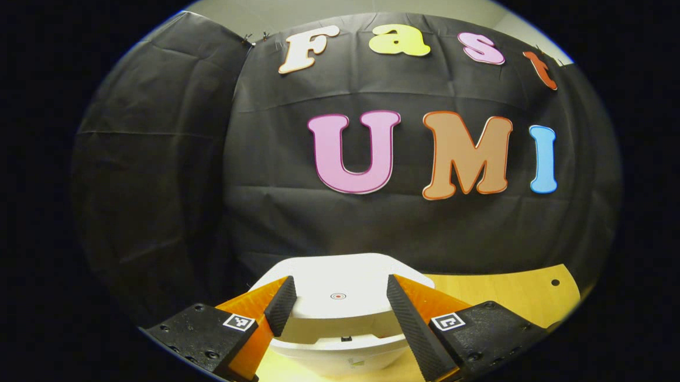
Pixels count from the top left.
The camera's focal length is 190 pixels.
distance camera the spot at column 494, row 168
42.7 centimeters.
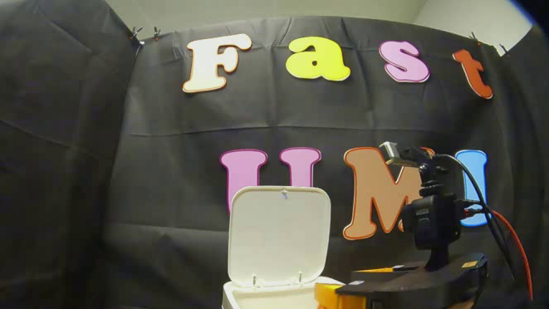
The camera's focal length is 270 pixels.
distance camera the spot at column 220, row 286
72.0 centimeters.
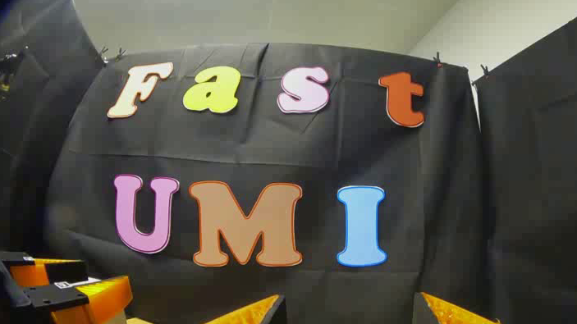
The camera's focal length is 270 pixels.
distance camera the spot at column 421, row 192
75.3 centimeters.
